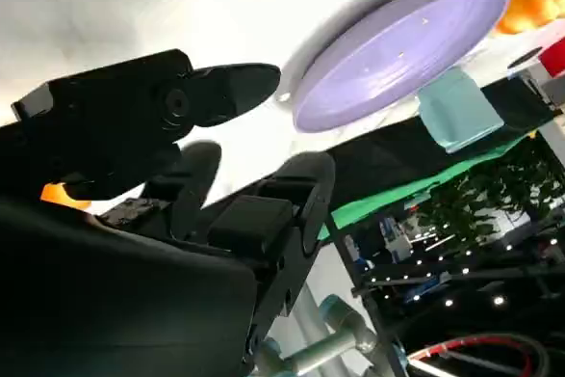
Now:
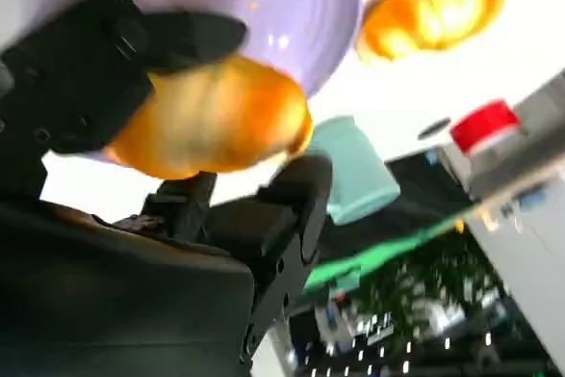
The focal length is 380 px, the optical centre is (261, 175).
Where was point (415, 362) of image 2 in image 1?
[475, 265]
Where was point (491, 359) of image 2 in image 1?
[556, 258]
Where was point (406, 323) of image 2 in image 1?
[469, 229]
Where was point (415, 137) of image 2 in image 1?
[506, 67]
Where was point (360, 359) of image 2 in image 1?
[419, 264]
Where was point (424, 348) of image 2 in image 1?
[485, 252]
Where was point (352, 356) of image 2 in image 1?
[411, 262]
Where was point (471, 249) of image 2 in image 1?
[539, 154]
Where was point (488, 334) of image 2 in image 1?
[554, 235]
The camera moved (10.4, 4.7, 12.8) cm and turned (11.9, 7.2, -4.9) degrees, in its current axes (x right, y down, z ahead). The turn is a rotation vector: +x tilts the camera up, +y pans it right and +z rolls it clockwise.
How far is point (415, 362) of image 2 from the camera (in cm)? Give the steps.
Match in image 1: (475, 265)
Lens distortion: small
Corrected for the turn = (475, 265) rotated by (-11.9, -7.2, 4.9) degrees = (418, 362)
Shift in x = 418 − 415 = 3 px, too small to triangulate
Depth by eye ≈ 446.9 cm
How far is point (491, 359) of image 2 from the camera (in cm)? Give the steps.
Match in image 1: (556, 258)
Lens distortion: small
Corrected for the turn = (556, 258) rotated by (-11.9, -7.2, 4.9) degrees = (493, 358)
Shift in x = 493 − 491 = 2 px, too small to triangulate
Depth by eye ≈ 405.8 cm
